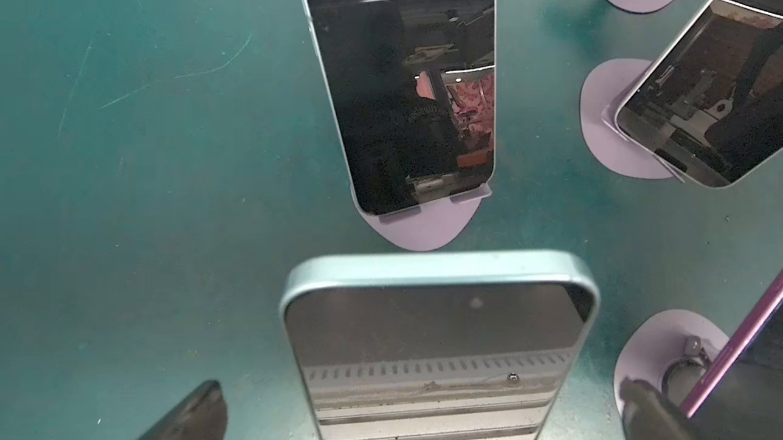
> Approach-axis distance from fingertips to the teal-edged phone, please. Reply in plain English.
Moving straight along its axis, the tool tip reaches the level of the teal-edged phone after 0.4 inches.
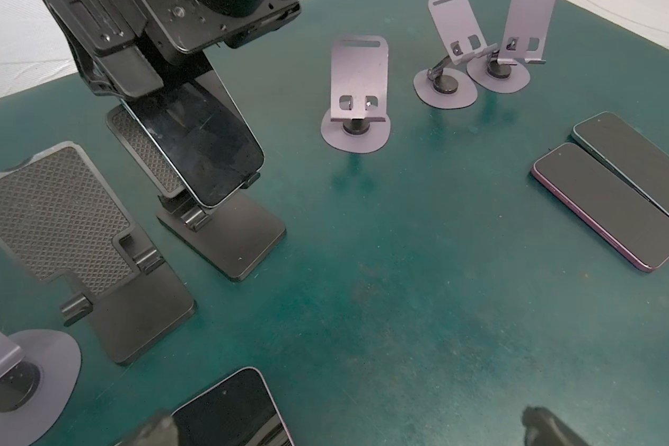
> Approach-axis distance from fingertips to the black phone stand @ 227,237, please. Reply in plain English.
Moving straight along its axis, the tool tip reaches the level of the black phone stand @ 227,237 after 9.2 inches.
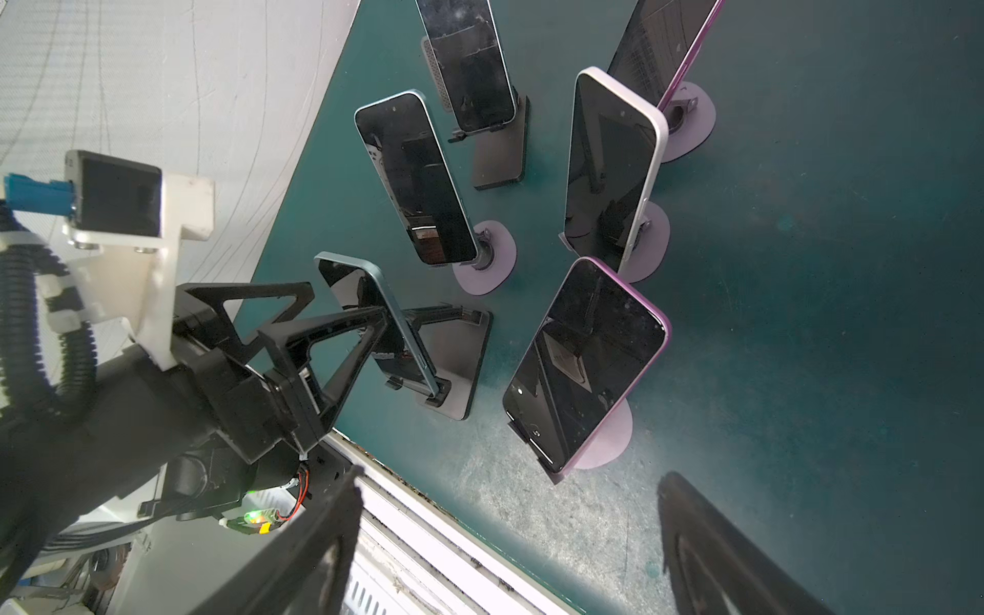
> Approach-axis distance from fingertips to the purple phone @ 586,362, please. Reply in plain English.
Moving straight along its axis, the tool tip reaches the level of the purple phone @ 586,362 after 4.6 inches.
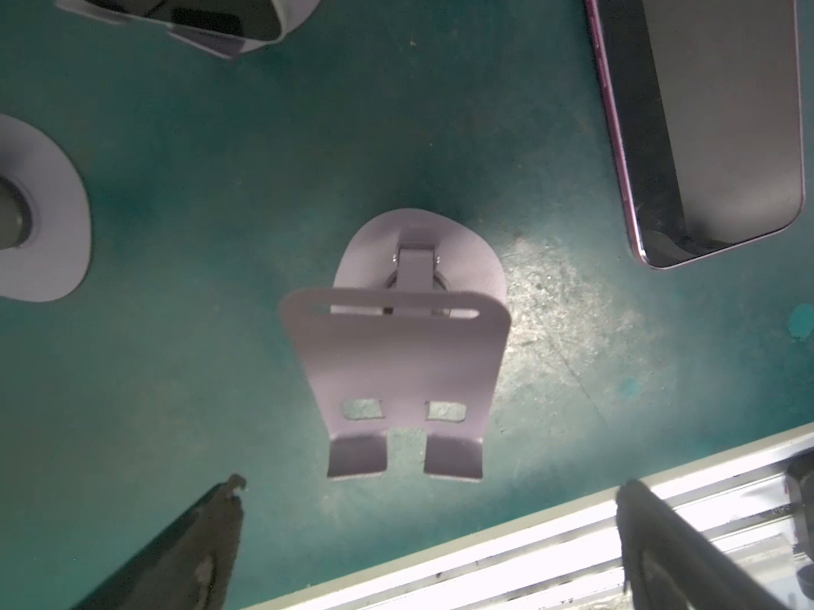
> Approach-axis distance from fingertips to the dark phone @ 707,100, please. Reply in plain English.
Moving straight along its axis, the tool tip reaches the level of the dark phone @ 707,100 after 4.3 inches.
